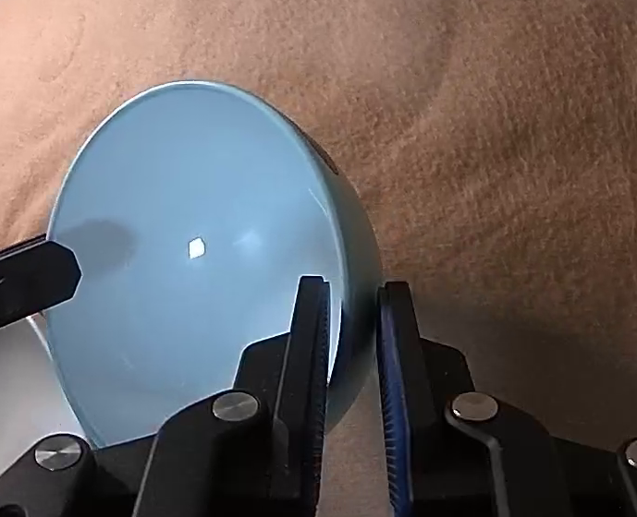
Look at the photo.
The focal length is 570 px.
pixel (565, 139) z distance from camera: 16.9 centimetres
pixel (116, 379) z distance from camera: 17.0 centimetres
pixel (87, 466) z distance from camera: 7.1 centimetres
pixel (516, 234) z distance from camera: 17.6 centimetres
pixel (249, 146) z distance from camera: 15.0 centimetres
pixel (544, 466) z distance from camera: 7.0 centimetres
